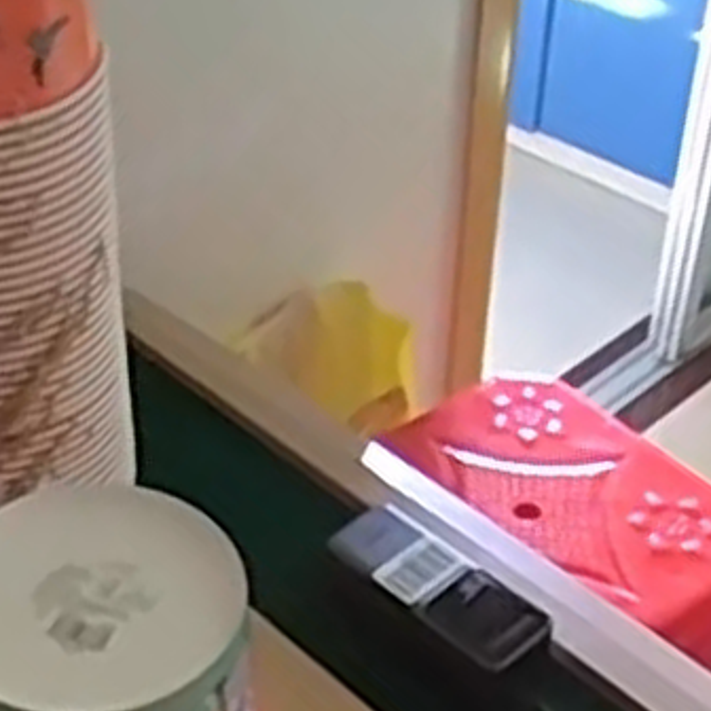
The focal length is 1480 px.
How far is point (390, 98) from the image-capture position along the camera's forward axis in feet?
5.073

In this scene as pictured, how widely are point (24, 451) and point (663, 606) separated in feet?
1.668

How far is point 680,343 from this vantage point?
233.5 cm

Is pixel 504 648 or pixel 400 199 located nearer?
pixel 504 648

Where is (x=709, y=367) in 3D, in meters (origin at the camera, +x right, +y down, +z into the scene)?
(0.567, 0.018, 2.437)

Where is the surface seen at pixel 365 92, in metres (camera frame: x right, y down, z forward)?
(0.010, -0.276, 1.543)

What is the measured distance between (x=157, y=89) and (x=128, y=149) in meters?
0.069

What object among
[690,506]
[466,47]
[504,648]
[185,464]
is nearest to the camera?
[504,648]

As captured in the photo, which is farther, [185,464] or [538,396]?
[538,396]

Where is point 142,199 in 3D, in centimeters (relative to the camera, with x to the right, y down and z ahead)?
(-22.5, -16.5, 155.1)

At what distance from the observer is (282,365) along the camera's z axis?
144.1 cm

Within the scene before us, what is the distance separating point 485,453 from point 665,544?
0.535ft

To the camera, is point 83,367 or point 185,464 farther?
point 185,464

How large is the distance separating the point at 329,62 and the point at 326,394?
1.147 ft

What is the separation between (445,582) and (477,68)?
32.68 inches

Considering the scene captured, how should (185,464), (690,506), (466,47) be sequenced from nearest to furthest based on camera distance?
(185,464), (690,506), (466,47)

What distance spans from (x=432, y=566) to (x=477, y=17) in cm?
81.3

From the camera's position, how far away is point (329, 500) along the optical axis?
0.949m

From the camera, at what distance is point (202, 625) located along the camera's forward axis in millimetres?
604

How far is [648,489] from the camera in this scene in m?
1.211

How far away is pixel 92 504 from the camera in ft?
2.160

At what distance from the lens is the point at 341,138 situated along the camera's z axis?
1.564m

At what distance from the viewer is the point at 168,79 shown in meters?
1.525
